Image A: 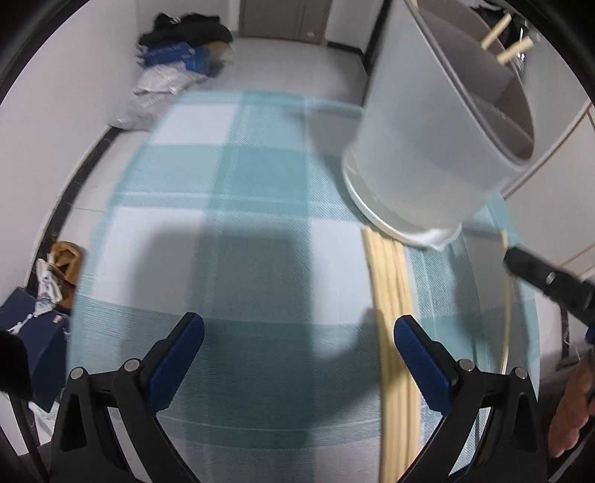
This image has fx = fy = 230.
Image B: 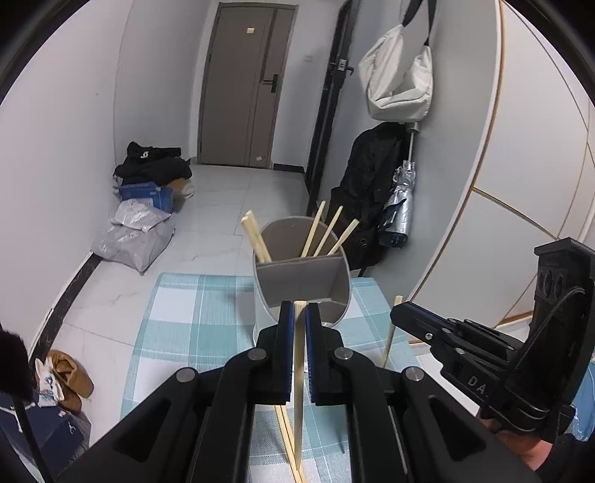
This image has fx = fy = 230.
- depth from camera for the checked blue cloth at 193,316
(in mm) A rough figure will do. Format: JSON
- {"estimate_mm": 336}
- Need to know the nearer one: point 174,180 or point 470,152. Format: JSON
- {"estimate": "point 470,152"}
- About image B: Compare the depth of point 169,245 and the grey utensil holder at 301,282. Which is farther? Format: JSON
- {"estimate": "point 169,245"}
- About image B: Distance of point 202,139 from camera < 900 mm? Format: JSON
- {"estimate": false}
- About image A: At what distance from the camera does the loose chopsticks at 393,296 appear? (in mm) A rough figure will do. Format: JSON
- {"estimate_mm": 139}
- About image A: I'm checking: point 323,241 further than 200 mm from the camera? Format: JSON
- {"estimate": false}
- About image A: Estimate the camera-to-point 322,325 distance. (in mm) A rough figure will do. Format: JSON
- {"estimate_mm": 127}
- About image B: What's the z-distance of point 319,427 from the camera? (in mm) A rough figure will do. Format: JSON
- {"estimate_mm": 226}
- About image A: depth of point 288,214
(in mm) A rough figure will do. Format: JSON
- {"estimate_mm": 155}
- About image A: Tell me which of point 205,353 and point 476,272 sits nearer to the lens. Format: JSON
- {"estimate": "point 205,353"}
